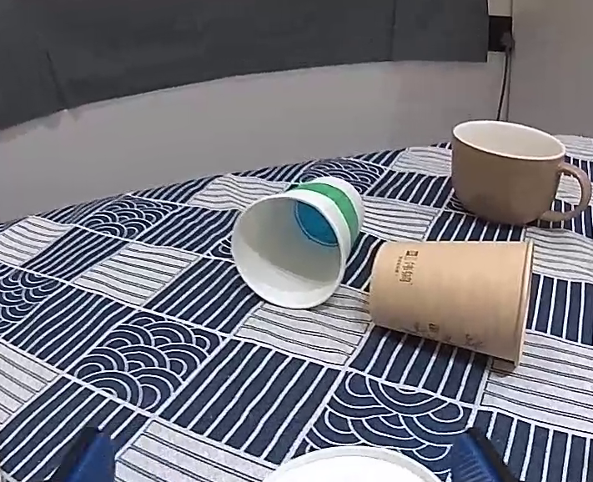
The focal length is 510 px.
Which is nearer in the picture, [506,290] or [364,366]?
[506,290]

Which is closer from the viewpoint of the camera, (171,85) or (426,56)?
(171,85)

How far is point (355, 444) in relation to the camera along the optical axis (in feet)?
0.754

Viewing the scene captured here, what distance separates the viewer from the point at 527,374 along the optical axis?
261 mm

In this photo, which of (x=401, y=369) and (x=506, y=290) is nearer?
(x=506, y=290)

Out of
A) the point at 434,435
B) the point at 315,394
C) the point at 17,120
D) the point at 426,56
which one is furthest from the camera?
the point at 426,56

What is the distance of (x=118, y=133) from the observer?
3.214 ft

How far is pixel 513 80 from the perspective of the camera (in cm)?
112.5

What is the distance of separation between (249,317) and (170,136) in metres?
0.771

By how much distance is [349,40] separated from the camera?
3.305 ft

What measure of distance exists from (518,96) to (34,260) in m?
1.101

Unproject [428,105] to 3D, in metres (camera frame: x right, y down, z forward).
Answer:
(0.299, -0.313, 1.121)

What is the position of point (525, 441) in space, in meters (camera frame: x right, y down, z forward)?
(0.113, 0.095, 0.219)

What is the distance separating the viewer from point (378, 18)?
3.284 ft

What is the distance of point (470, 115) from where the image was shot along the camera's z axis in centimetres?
115.9

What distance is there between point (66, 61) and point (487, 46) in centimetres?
91.2

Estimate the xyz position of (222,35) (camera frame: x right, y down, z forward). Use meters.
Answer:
(-0.140, -0.403, 0.942)

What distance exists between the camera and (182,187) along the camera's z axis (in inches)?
20.11

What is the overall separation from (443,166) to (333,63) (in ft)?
1.889

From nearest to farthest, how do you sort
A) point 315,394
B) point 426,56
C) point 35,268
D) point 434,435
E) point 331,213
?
point 434,435 < point 315,394 < point 331,213 < point 35,268 < point 426,56

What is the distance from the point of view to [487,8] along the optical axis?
1.049 metres

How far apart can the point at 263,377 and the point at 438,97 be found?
99.8 centimetres

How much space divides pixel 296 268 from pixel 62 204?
823 mm
